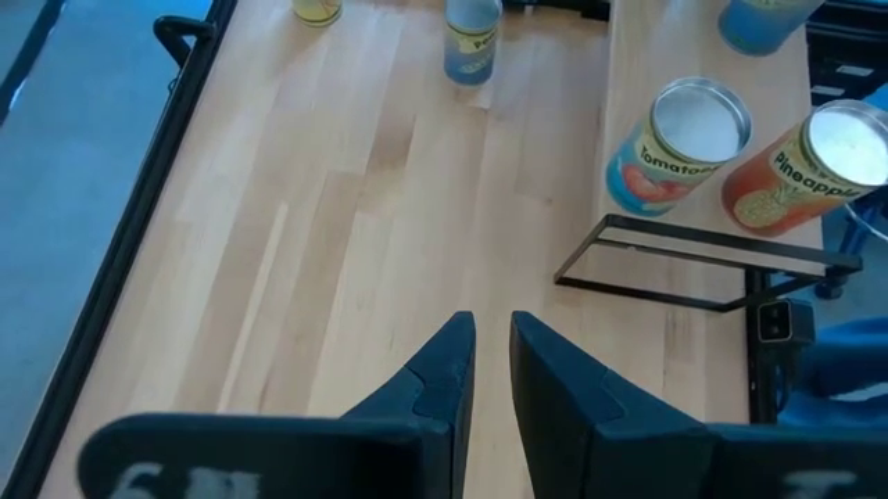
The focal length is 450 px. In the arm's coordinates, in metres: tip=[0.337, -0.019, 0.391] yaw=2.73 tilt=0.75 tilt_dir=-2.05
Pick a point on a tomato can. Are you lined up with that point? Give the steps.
Tomato can: pixel (680, 146)
Going straight down, the gripper lands at: (437, 419)
Gap right in the image ≈ 0.156 m
Gap up in the image ≈ 0.162 m
Image right, in the arm's axes = (cos(yaw), sin(yaw)) = (cos(2.73), sin(2.73)) = (-0.916, 0.400)
Image up, in the arm's axes = (-sin(yaw), cos(yaw)) = (-0.400, -0.916)
Move = gap right * image right + gap up * image up = 0.156 * (-0.916, 0.400) + 0.162 * (-0.400, -0.916) = (-0.208, -0.086) m
Target = tip + move = (0.337, -0.019) + (-0.208, -0.086) = (0.129, -0.105) m
Length of the move = sqrt((-0.208)^2 + (-0.086)^2) = 0.225 m
Lined up (within 0.02 m)? 0.225 >= 0.02, so no
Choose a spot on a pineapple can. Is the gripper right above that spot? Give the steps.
Pineapple can: pixel (812, 167)
Going straight down, the gripper lands at: (437, 419)
Gap right in the image ≈ 0.250 m
Gap up in the image ≈ 0.150 m
Image right, in the arm's axes = (cos(yaw), sin(yaw)) = (cos(2.73), sin(2.73)) = (-0.916, 0.400)
Image up, in the arm's axes = (-sin(yaw), cos(yaw)) = (-0.400, -0.916)
Move = gap right * image right + gap up * image up = 0.250 * (-0.916, 0.400) + 0.150 * (-0.400, -0.916) = (-0.289, -0.037) m
Target = tip + move = (0.337, -0.019) + (-0.289, -0.037) = (0.048, -0.056) m
Length of the move = sqrt((-0.289)^2 + (-0.037)^2) = 0.291 m
Lined up (within 0.02 m)? 0.291 >= 0.02, so no
